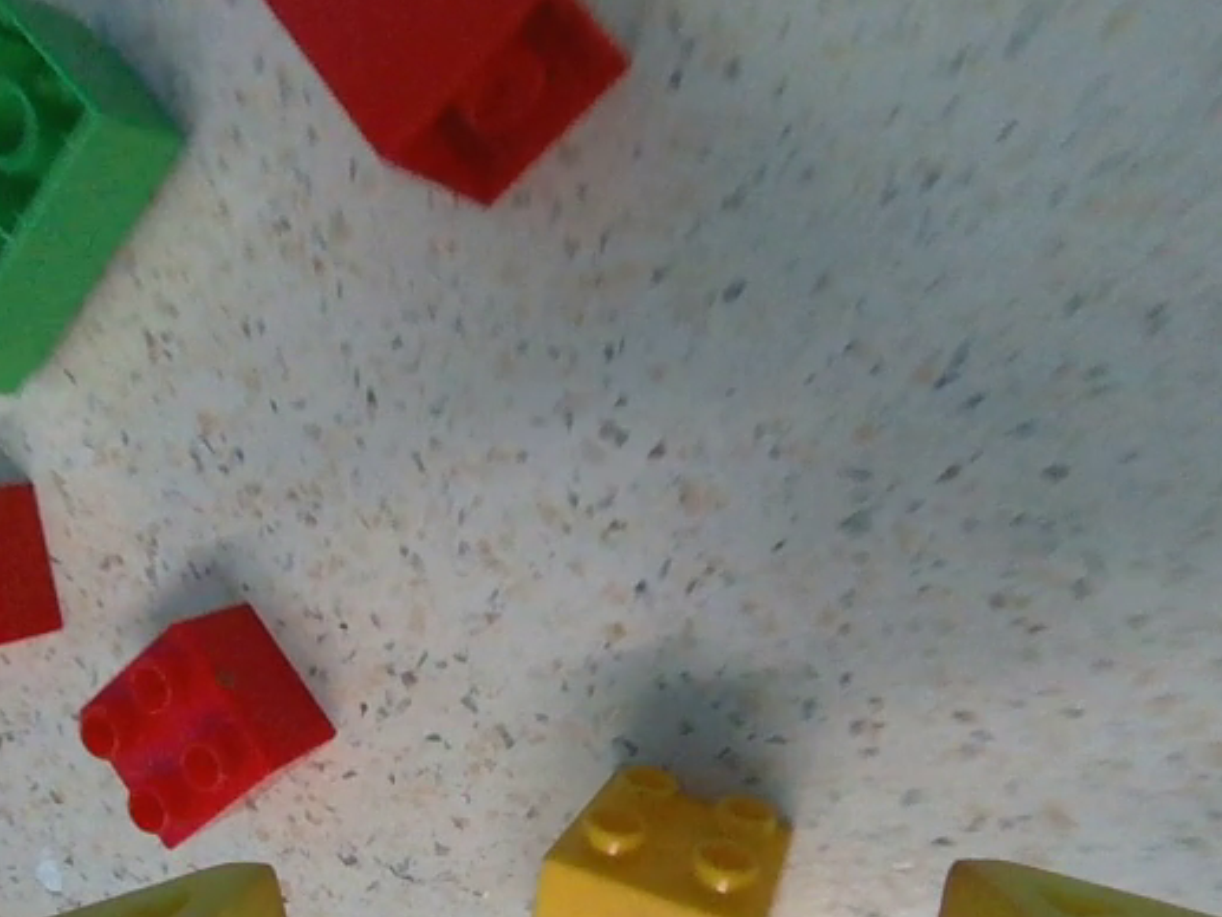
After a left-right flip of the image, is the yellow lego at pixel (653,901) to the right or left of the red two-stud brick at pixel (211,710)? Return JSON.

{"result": "left"}

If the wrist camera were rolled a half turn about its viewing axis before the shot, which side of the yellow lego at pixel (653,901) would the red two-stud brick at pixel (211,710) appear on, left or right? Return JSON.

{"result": "right"}

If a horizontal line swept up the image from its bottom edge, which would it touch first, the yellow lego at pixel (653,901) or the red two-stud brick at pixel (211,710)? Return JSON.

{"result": "the yellow lego"}

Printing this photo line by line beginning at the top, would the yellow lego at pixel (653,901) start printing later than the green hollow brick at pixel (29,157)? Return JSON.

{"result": "yes"}

